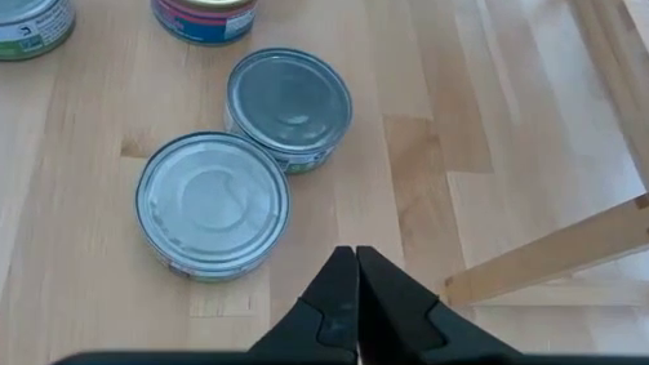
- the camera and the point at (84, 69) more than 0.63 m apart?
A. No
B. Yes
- A
